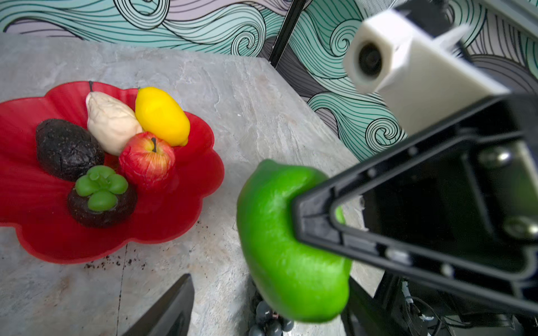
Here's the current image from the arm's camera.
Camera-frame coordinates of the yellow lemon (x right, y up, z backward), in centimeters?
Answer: (-14.3, 7.2, -26.2)
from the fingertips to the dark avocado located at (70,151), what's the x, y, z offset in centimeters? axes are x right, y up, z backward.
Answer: (-21.7, 7.4, -11.6)
